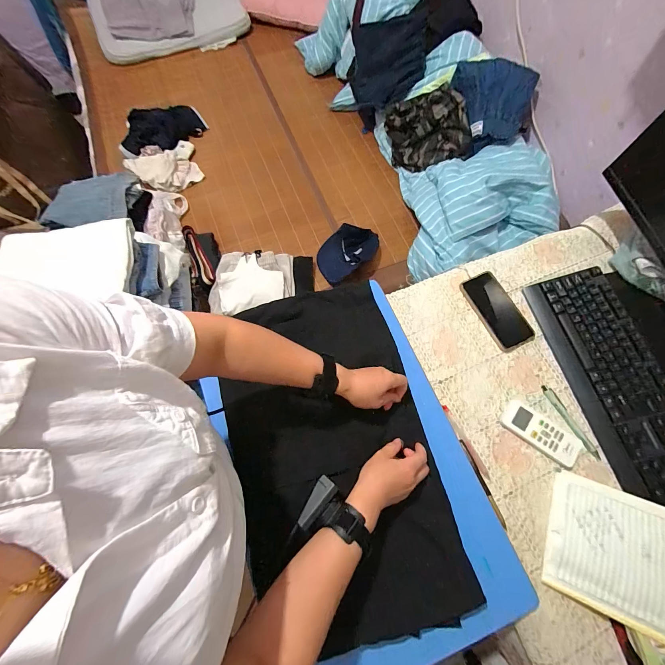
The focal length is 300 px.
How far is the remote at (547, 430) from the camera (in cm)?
54.1
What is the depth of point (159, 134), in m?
1.151
